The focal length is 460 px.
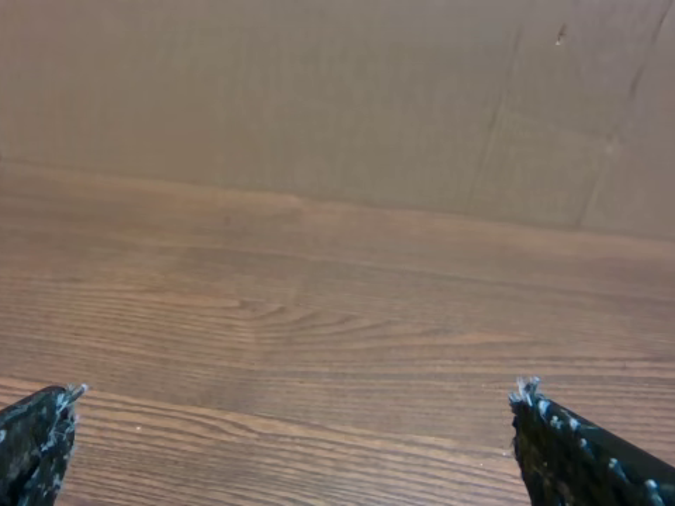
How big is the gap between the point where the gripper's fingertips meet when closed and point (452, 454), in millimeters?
231

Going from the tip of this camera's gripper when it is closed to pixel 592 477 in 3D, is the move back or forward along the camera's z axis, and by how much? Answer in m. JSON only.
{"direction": "back", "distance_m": 0.019}

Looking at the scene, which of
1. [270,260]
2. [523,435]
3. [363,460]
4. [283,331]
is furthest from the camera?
[270,260]

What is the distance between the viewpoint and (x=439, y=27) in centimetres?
52.1

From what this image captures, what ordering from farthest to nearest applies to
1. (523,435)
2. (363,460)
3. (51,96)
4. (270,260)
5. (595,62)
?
1. (51,96)
2. (595,62)
3. (270,260)
4. (363,460)
5. (523,435)

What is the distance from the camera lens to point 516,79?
54.6 centimetres

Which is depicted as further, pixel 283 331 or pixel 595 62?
pixel 595 62

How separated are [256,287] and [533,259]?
314mm

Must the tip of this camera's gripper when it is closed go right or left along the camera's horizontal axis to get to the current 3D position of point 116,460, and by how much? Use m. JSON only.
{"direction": "left", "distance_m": 0.120}

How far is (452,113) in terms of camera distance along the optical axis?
1.859ft

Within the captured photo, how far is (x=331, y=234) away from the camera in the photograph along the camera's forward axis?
531 mm

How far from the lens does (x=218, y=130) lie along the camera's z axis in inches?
23.07

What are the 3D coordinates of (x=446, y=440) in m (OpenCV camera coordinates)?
(0.069, 0.121, 0.298)

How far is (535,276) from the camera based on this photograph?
49.8cm

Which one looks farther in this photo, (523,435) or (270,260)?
(270,260)

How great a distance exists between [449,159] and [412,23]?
0.551 ft

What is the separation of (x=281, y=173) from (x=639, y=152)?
0.443m

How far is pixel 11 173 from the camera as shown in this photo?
58.4 centimetres

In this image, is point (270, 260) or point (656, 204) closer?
point (270, 260)

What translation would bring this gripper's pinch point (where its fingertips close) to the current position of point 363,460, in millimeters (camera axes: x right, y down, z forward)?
(24, 92, 183)

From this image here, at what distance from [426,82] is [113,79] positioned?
15.44 inches

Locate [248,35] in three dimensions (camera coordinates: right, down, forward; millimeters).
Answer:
(-106, -256, 530)

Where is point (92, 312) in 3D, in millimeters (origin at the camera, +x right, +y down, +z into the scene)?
(-203, 49, 361)

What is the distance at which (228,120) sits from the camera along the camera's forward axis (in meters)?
0.579

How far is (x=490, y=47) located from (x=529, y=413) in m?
0.527

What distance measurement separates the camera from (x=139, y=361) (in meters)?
0.322

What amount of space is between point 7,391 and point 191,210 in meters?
0.301
